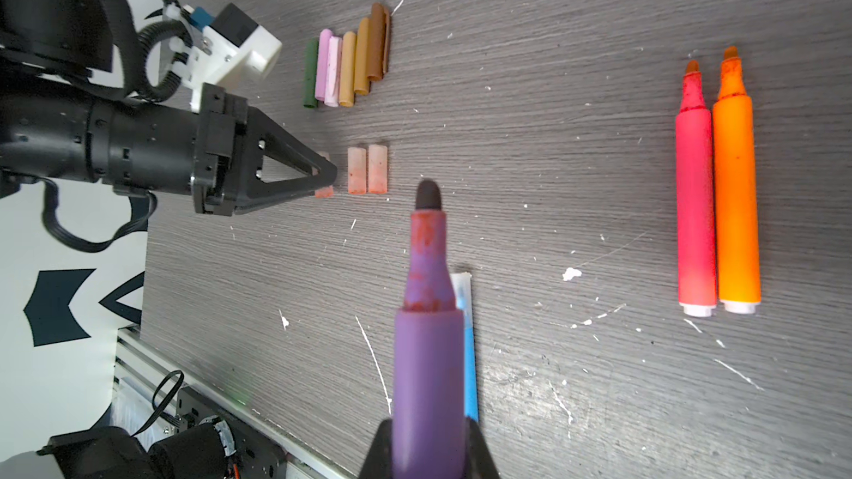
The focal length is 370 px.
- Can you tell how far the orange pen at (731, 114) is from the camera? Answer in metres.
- I'd estimate 0.176 m.
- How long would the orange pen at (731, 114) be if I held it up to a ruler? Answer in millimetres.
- 122 mm.
